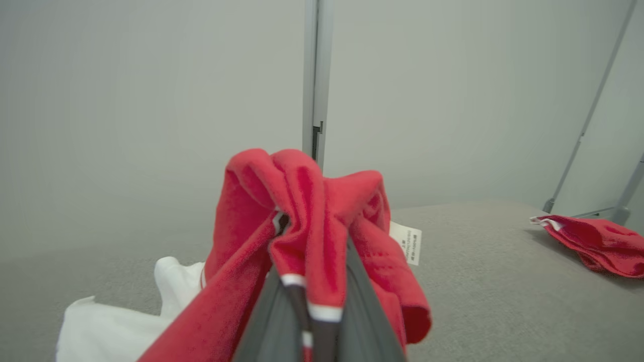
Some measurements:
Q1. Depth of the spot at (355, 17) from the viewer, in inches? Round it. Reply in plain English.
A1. Along the camera's viewing axis, the spot at (355, 17) is 23 in out.

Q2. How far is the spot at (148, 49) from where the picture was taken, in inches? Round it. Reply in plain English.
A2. The z-distance from the camera to the spot at (148, 49) is 21 in.

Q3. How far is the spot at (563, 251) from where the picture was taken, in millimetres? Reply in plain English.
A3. In this image, the depth of the spot at (563, 251) is roughly 402 mm.

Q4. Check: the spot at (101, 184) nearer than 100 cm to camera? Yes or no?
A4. Yes.

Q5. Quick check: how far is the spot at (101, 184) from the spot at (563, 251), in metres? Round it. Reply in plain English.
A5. The actual distance between the spot at (101, 184) and the spot at (563, 251) is close to 0.99 m.

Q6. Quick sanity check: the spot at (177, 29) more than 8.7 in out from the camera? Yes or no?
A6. Yes.

